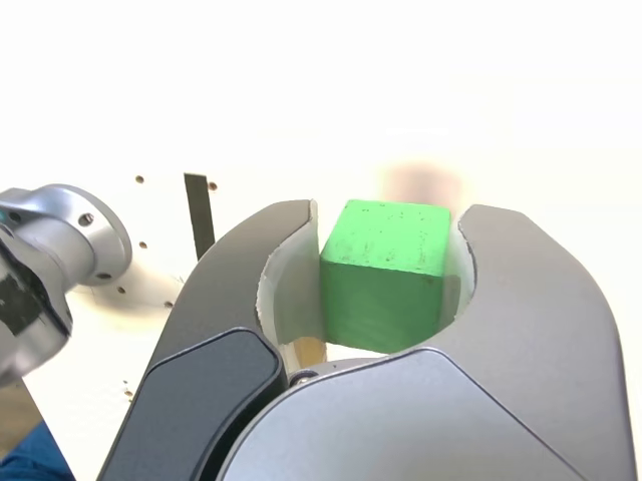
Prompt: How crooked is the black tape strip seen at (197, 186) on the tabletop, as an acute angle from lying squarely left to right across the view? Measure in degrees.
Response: 88°

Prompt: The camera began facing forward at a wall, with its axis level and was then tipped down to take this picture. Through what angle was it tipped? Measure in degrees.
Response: 58°

